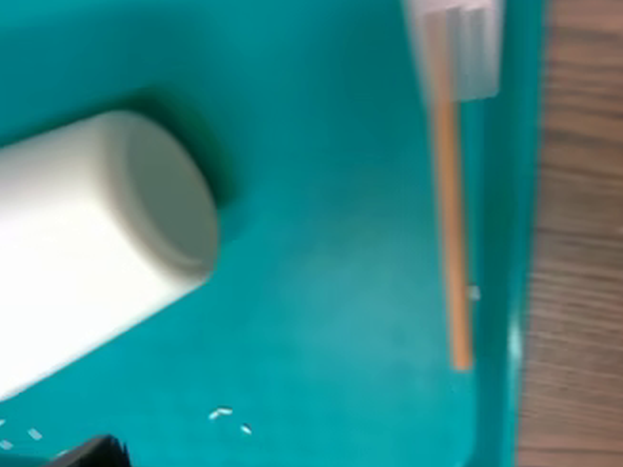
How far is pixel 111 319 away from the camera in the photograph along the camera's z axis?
0.183 metres

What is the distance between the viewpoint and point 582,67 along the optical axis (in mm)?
173

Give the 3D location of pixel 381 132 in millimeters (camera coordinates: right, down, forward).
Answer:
(23, -32, 195)

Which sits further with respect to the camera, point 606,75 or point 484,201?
point 484,201

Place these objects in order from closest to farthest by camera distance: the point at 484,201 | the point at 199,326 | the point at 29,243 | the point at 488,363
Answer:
1. the point at 29,243
2. the point at 484,201
3. the point at 488,363
4. the point at 199,326

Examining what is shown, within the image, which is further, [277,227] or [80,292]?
[277,227]

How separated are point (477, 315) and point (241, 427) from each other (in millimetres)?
119

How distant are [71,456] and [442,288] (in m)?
0.152

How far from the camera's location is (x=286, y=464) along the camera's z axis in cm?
27.7

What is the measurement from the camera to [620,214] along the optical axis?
19.0 centimetres

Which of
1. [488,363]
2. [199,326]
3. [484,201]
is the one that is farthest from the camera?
[199,326]

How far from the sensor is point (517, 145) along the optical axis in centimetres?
17.4

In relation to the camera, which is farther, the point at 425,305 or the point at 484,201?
the point at 425,305

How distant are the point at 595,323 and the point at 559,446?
0.206 ft

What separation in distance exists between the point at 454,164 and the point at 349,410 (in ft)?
0.384

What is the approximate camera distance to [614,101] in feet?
0.574

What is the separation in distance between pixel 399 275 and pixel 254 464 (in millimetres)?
124

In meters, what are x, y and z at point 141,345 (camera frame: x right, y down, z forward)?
(-0.069, 0.047, 0.264)

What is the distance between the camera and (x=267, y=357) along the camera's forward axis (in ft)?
0.820

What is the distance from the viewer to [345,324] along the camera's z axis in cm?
23.3

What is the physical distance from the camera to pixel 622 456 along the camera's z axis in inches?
9.25

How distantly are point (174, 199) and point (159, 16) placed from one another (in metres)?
0.057

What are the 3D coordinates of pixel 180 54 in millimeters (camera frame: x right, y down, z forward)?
(-40, -56, 200)
